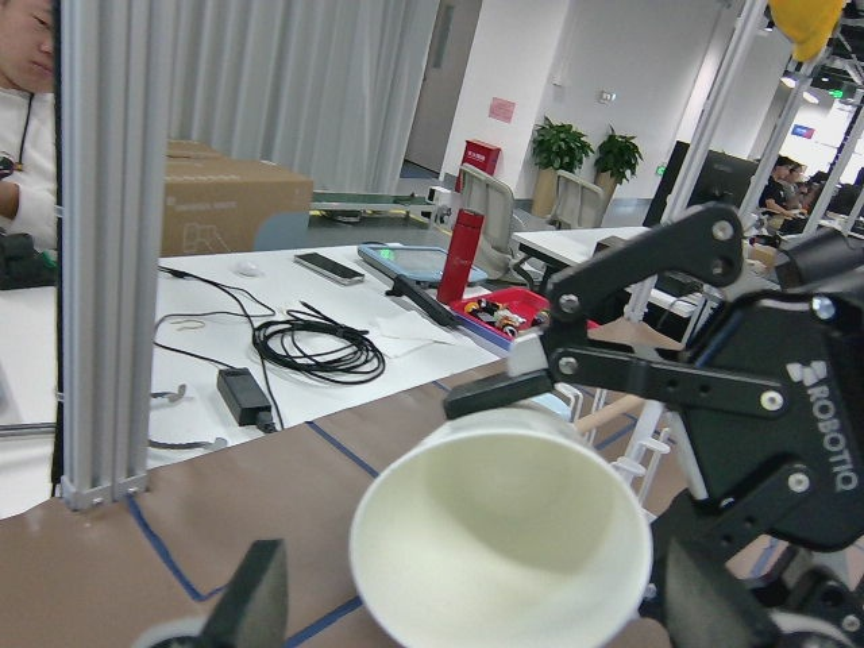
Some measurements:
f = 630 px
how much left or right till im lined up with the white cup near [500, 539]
10 millimetres to the right
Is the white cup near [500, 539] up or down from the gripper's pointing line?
down
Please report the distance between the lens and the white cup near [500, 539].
approximately 221 millimetres
